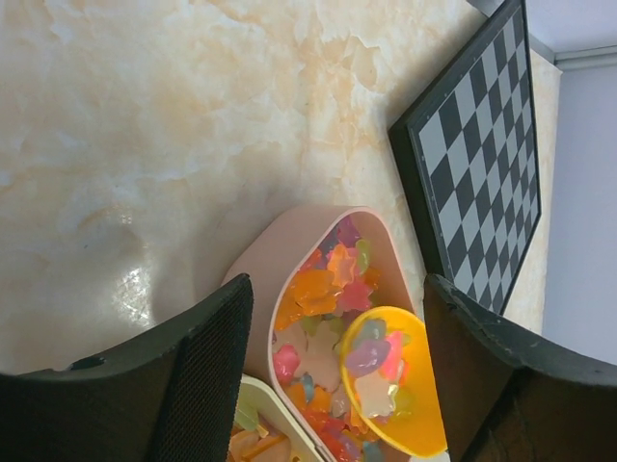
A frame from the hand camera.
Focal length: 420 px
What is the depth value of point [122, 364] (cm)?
Roughly 7 cm from the viewpoint.
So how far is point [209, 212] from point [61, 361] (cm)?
8 cm
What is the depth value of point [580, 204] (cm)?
I'd estimate 77 cm.
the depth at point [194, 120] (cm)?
Maybe 18 cm.
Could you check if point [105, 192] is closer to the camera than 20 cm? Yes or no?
yes
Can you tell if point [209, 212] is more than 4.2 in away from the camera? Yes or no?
yes
